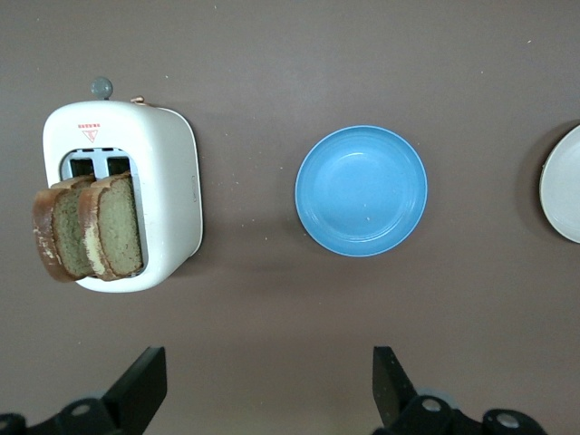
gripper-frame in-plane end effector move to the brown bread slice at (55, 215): 217 mm left and 54 mm up
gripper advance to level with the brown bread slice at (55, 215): 174 mm
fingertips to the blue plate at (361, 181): 412 mm
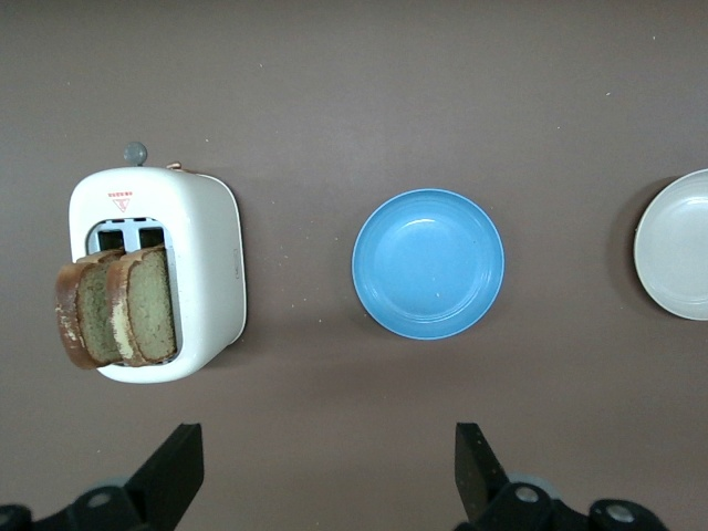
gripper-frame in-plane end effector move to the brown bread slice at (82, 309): 225 mm left and 12 mm up
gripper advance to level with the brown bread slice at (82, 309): 201 mm
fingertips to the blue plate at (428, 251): 432 mm
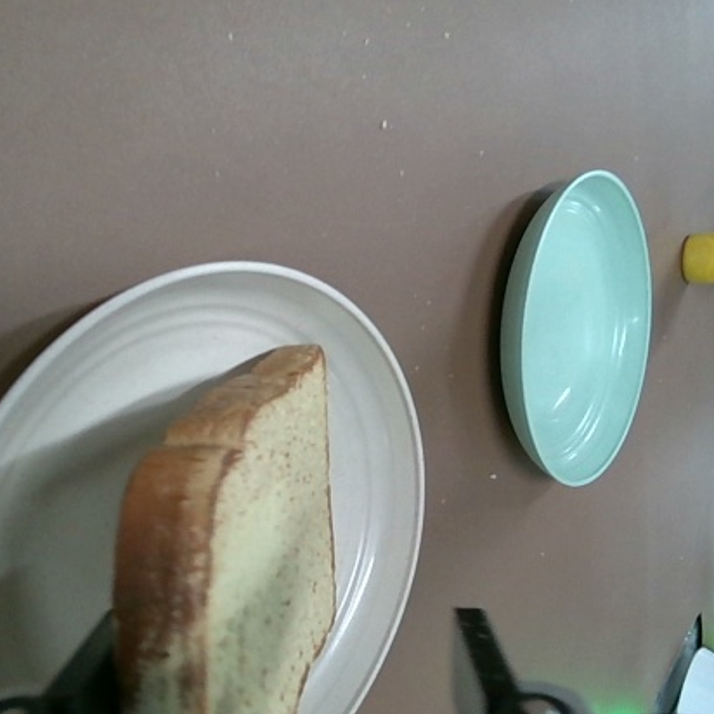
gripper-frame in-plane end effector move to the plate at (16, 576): 79 mm left and 7 mm up
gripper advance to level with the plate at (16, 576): 19 mm
